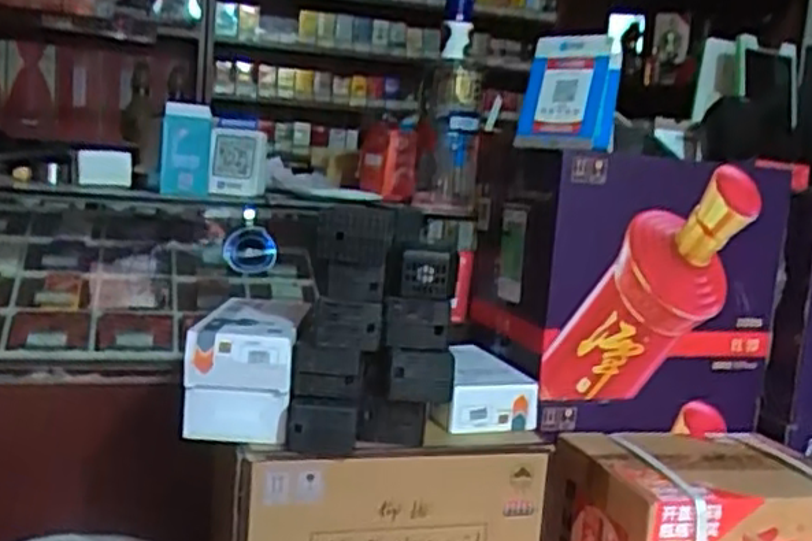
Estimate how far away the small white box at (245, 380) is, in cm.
102.4
